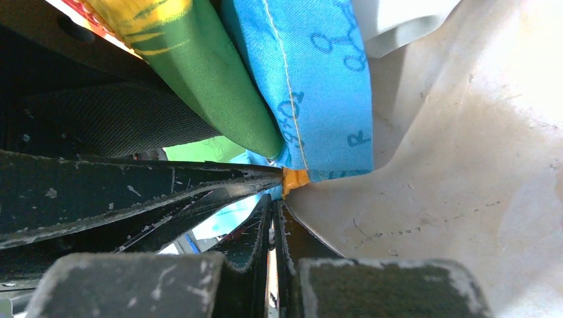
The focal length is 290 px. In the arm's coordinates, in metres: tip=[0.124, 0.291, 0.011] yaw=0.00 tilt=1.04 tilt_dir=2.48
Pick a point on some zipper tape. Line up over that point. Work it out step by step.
Zipper tape: pixel (295, 179)
Where the gripper would land: (274, 200)
Gap right in the picture ≈ 0.021 m
Gap up in the picture ≈ 0.019 m
Picture right, in the arm's axes = (cos(yaw), sin(yaw)) = (cos(0.00), sin(0.00)) = (1.000, 0.000)
Picture up, in the arm's axes = (-sin(yaw), cos(yaw)) = (0.000, 1.000)
Move = gap right × picture right + gap up × picture up = 0.021 × (1.000, 0.000) + 0.019 × (0.000, 1.000) = (0.021, 0.019) m
Target = tip + move = (0.124, 0.291) + (0.021, 0.019) = (0.145, 0.310) m
Length of the move = √(0.021² + 0.019²) = 0.028 m
Lined up to begin with (within 0.02 m)? 0.028 ≥ 0.02, so no
